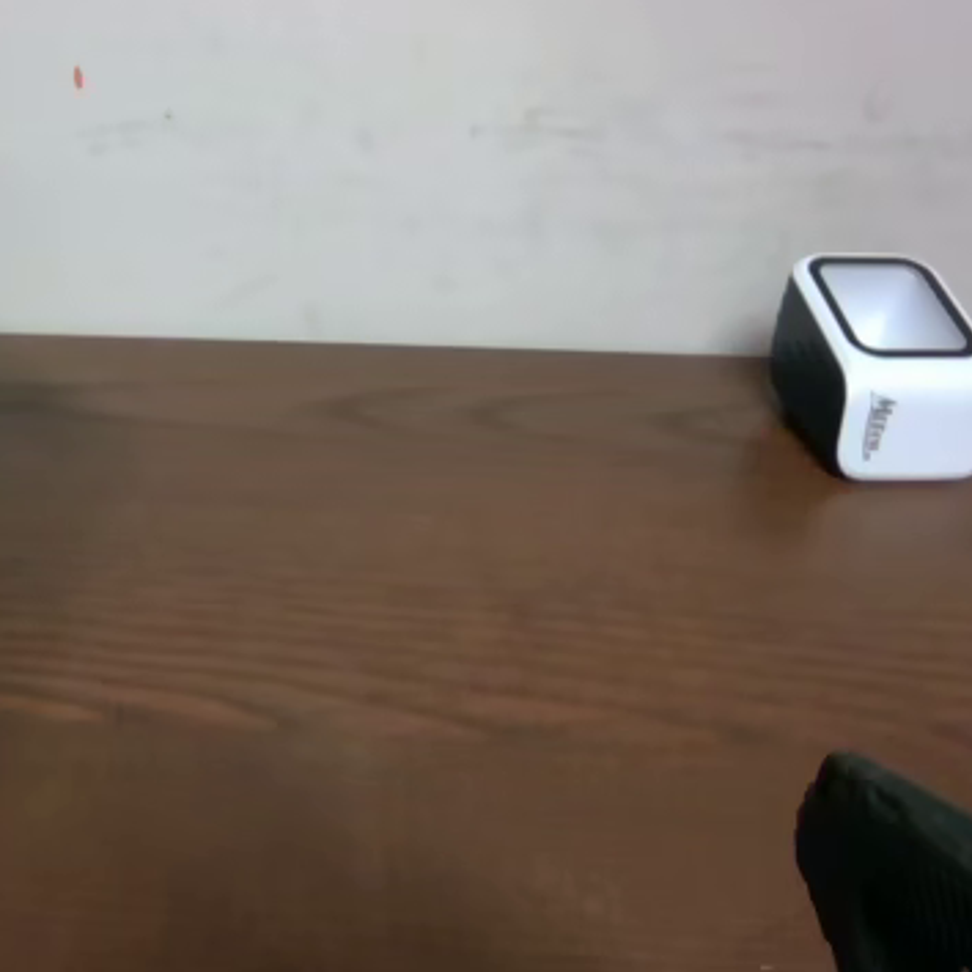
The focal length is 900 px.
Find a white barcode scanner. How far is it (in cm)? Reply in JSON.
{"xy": [893, 388], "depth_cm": 44.8}
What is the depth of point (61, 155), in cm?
56.4
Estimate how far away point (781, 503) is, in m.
0.448
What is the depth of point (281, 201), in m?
0.569
